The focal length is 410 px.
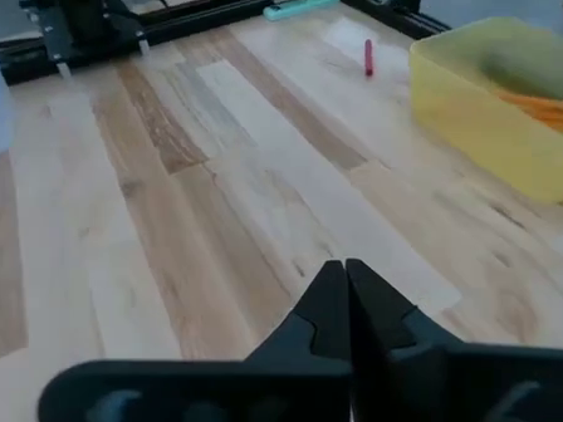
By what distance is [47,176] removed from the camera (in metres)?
0.398

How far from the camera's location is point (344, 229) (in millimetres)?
319

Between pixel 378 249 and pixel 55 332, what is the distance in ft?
0.760

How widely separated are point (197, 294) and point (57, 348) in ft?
0.313

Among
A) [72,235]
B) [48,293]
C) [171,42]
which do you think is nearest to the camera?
[48,293]

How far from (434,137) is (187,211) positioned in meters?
0.239

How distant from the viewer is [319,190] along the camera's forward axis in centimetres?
35.2

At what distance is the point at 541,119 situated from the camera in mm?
358

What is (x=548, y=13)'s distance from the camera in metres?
2.409

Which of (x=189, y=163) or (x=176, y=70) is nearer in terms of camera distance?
(x=189, y=163)

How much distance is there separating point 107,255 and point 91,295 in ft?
0.119

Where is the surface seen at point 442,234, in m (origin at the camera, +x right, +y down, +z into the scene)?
(0.123, 0.018, 0.305)

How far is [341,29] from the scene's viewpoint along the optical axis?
572mm

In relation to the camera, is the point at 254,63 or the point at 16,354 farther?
the point at 254,63

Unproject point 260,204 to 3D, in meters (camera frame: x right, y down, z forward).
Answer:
(-0.017, -0.006, 0.346)

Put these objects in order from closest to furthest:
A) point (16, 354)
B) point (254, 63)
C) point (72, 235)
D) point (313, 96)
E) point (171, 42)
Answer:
point (16, 354) < point (72, 235) < point (313, 96) < point (254, 63) < point (171, 42)

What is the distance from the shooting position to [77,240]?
0.336 meters

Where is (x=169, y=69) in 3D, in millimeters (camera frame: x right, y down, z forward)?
(-144, -182, 531)

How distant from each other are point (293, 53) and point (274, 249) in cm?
32.3

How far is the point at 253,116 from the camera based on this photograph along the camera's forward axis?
1.443 feet

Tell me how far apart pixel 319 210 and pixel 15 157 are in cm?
31.9

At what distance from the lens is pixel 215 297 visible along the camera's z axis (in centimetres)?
28.6

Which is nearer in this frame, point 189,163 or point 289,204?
point 289,204
